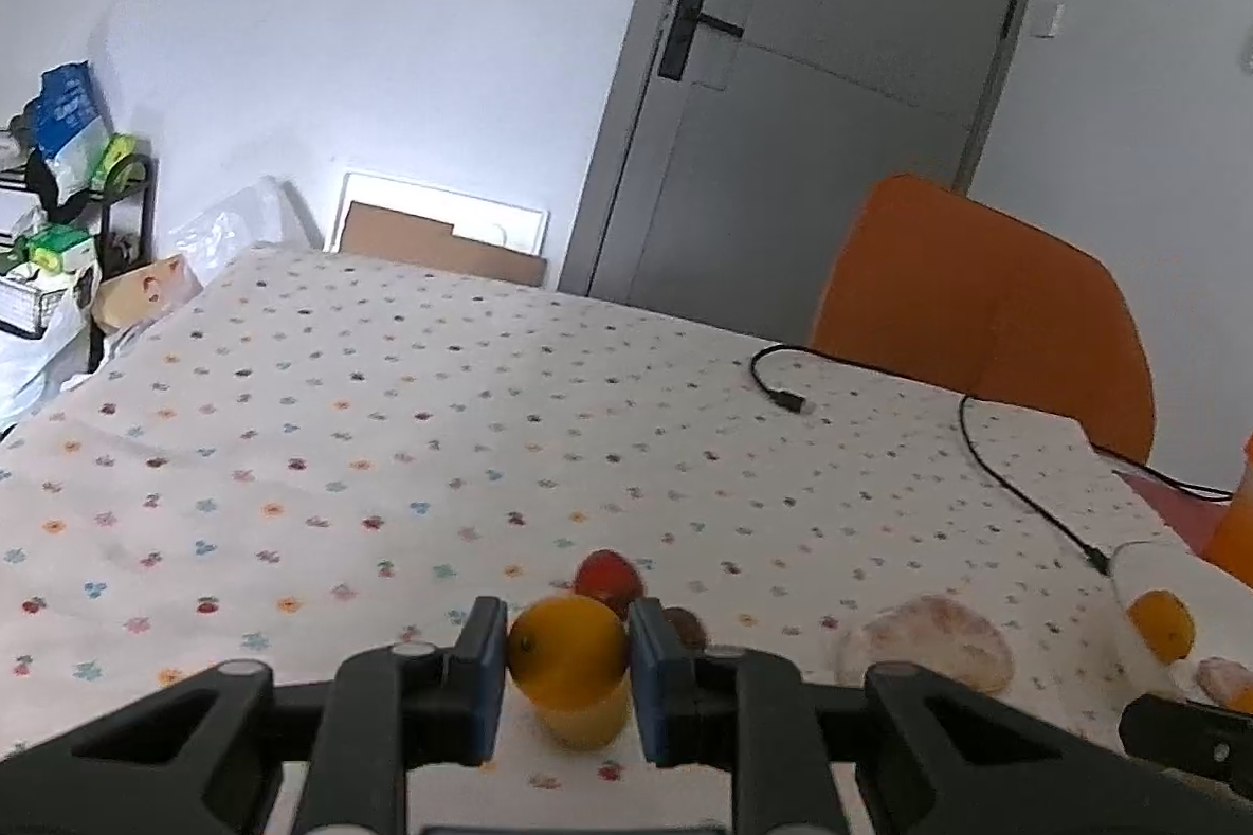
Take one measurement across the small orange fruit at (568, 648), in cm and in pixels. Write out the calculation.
Real size: about 2.1 cm
Opposite edges: (568, 595), (568, 711)
Size in the image = 711 - 595 = 116 px
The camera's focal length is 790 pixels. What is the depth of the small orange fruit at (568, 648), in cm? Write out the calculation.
Distance from the camera = focal length * real size / size in the image = 790 * 2.1 / 116 = 14.3 cm
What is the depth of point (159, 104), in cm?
151.9
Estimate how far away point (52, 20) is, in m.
1.388
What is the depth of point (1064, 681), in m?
0.288
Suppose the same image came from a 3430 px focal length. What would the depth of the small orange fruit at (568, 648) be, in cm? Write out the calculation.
Distance from the camera = focal length * real size / size in the image = 3430 * 2.1 / 116 = 62.1 cm
